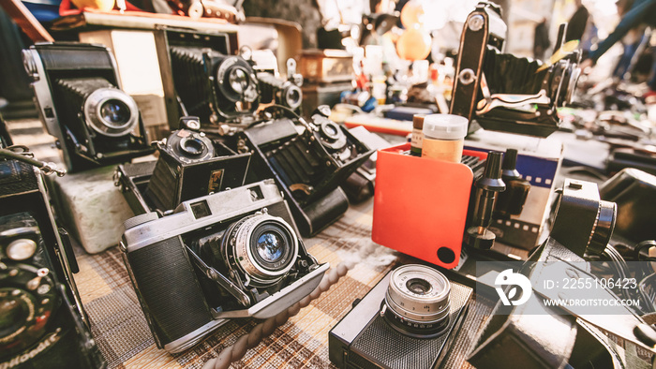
[request] From where this photo was taken, how far away is the red plastic case at (422, 205)? No need to be exact. Write numbers in words.
[reply] thirty-four centimetres
[request] How far are the red plastic case at (422, 205) and the point at (428, 239) from each other? No need to be exact. Write numbers in words.
[reply] three centimetres
[request] 20 centimetres — is the point at (630, 196) closer than that to the camera? Answer yes or no.
[reply] no
[request] So how far away from us is the vintage film camera at (216, 262) in this picture? No need to be exact. Write numbers in words.
[reply] twenty-seven centimetres
[request] How far is the vintage film camera at (216, 262) from the point at (290, 149)? No need to be exact. Write numbers in words.
[reply] eighteen centimetres
